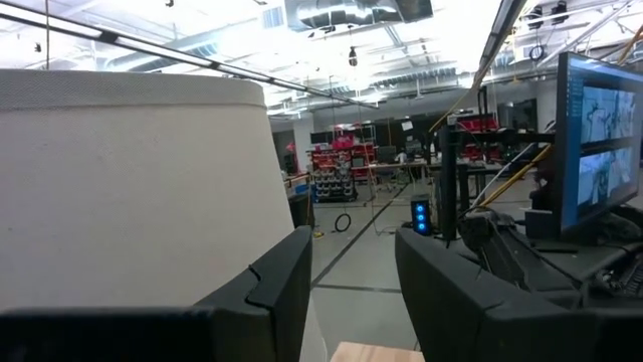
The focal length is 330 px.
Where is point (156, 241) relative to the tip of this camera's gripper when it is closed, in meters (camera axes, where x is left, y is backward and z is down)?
(0.080, -0.025, 0.005)

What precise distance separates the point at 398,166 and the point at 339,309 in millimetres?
3495

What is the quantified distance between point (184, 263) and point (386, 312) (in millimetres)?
2661

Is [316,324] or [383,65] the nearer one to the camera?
[316,324]

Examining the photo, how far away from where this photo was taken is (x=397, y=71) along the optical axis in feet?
16.10

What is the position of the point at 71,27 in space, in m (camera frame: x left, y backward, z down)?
(1.995, -2.541, -1.235)

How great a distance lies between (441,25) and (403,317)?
3502 mm

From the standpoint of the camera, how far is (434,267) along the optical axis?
7.6cm

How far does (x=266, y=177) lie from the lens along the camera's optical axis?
196mm

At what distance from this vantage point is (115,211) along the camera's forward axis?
0.13 metres

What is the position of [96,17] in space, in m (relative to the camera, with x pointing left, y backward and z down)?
(1.977, -2.795, -1.446)

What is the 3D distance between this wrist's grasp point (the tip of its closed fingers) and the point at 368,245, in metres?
4.06

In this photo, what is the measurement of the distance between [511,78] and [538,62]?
0.42 m

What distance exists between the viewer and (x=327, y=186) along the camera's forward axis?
5867 mm

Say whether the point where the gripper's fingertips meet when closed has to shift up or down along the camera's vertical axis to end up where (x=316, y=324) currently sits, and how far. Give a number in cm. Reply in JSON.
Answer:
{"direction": "down", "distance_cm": 8.1}

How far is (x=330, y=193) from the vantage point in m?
5.89

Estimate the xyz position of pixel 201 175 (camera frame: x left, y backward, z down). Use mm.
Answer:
(58, -154, -4)

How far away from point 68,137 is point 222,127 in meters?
0.07

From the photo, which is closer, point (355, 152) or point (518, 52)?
point (518, 52)

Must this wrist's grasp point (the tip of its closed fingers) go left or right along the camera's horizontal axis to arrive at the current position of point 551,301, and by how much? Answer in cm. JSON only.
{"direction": "right", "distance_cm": 31.3}

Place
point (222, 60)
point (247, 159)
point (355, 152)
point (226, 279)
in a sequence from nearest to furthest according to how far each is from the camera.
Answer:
point (226, 279) < point (247, 159) < point (222, 60) < point (355, 152)

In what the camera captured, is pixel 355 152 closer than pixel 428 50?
No

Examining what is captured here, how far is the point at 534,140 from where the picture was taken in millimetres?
1015

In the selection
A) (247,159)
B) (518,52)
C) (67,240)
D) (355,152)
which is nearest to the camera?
(67,240)

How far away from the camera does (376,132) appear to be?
18.300 feet

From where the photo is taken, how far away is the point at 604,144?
873 millimetres

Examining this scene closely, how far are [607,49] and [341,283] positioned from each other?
4961 millimetres
